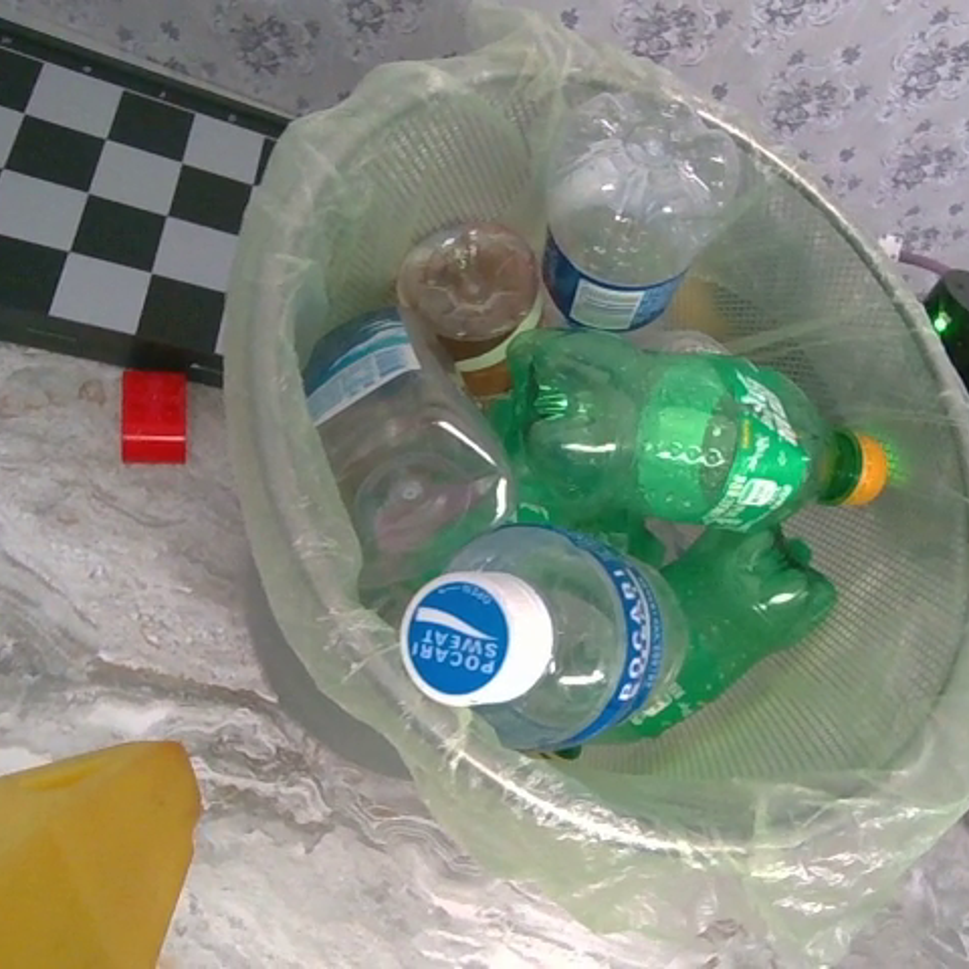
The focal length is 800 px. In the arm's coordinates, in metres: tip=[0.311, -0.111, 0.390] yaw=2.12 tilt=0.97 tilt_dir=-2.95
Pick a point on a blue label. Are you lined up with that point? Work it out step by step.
Blue label: pixel (614, 301)
Spot straight below the gripper: (248, 835)
Offset right in the picture ≈ 0.074 m
Offset up in the picture ≈ 0.180 m
Picture right, in the arm's axes = (cos(yaw), sin(yaw)) = (cos(2.12), sin(2.12)) = (-0.522, 0.853)
Picture up, in the arm's axes = (-sin(yaw), cos(yaw)) = (-0.853, -0.522)
Move = offset right × picture right + offset up × picture up = 0.074 × (-0.522, 0.853) + 0.180 × (-0.853, -0.522) = (-0.192, -0.031) m
Goal = tip + move = (0.311, -0.111) + (-0.192, -0.031) = (0.119, -0.142) m
Length of the move = √((-0.192)² + (-0.031)²) = 0.194 m
Lined up (within 0.02 m)? 0.194 ≥ 0.02, so no
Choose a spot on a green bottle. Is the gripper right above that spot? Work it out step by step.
Green bottle: pixel (699, 435)
Spot straight below the gripper: (248, 835)
Offset right in the picture ≈ 0.094 m
Offset up in the picture ≈ 0.119 m
Picture right, in the arm's axes = (cos(yaw), sin(yaw)) = (cos(2.12), sin(2.12)) = (-0.522, 0.853)
Picture up, in the arm's axes = (-sin(yaw), cos(yaw)) = (-0.853, -0.522)
Move = offset right × picture right + offset up × picture up = 0.094 × (-0.522, 0.853) + 0.119 × (-0.853, -0.522) = (-0.151, 0.018) m
Goal = tip + move = (0.311, -0.111) + (-0.151, 0.018) = (0.160, -0.093) m
Length of the move = √((-0.151)² + 0.018²) = 0.152 m
Lined up (within 0.02 m)? 0.152 ≥ 0.02, so no
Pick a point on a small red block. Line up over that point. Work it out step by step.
Small red block: pixel (156, 414)
Spot straight below the gripper: (248, 835)
Offset right in the picture ≈ -0.085 m
Offset up in the picture ≈ 0.209 m
Picture right, in the arm's axes = (cos(yaw), sin(yaw)) = (cos(2.12), sin(2.12)) = (-0.522, 0.853)
Picture up, in the arm's axes = (-sin(yaw), cos(yaw)) = (-0.853, -0.522)
Move = offset right × picture right + offset up × picture up = -0.085 × (-0.522, 0.853) + 0.209 × (-0.853, -0.522) = (-0.134, -0.182) m
Goal = tip + move = (0.311, -0.111) + (-0.134, -0.182) = (0.177, -0.293) m
Length of the move = √((-0.134)² + (-0.182)²) = 0.226 m
Lined up before the move (within 0.02 m)? 0.226 ≥ 0.02, so no
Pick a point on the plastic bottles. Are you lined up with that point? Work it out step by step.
Plastic bottles: pixel (402, 455)
Spot straight below the gripper: (248, 835)
Offset right in the picture ≈ -0.004 m
Offset up in the picture ≈ 0.087 m
Picture right, in the arm's axes = (cos(yaw), sin(yaw)) = (cos(2.12), sin(2.12)) = (-0.522, 0.853)
Picture up, in the arm's axes = (-sin(yaw), cos(yaw)) = (-0.853, -0.522)
Move = offset right × picture right + offset up × picture up = -0.004 × (-0.522, 0.853) + 0.087 × (-0.853, -0.522) = (-0.072, -0.049) m
Goal = tip + move = (0.311, -0.111) + (-0.072, -0.049) = (0.239, -0.160) m
Length of the move = √((-0.072)² + (-0.049)²) = 0.087 m
Lined up (within 0.02 m)? 0.087 ≥ 0.02, so no
